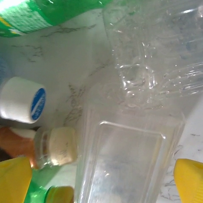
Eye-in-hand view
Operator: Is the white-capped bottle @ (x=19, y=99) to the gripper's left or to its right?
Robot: left
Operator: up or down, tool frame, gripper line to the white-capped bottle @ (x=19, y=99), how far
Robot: up by 2.9cm
